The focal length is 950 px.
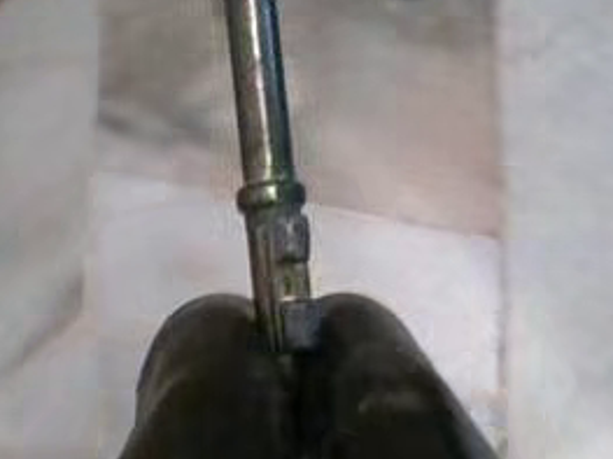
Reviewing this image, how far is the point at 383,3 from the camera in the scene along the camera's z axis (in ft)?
2.457

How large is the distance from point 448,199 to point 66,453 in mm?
352

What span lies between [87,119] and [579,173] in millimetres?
394

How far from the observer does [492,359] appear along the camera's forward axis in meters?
0.681

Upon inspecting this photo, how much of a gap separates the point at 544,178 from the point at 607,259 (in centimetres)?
7.4

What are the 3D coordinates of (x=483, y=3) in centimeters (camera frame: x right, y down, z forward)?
(13.5, -17.3, 73.7)

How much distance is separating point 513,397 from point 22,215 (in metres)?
0.418

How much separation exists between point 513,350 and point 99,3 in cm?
44.7

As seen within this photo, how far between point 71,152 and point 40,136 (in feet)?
0.109

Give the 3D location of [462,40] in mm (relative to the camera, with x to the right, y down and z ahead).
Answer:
(118, -144, 733)

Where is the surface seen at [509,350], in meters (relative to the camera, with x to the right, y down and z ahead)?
(0.145, 0.088, 0.681)

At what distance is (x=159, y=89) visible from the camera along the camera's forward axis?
771mm

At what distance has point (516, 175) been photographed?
70.6 centimetres

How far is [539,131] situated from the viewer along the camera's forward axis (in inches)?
27.99

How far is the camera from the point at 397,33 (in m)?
0.742

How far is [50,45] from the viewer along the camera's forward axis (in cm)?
80.0

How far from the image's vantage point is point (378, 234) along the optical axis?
2.333 ft

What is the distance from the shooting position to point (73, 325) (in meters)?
0.738
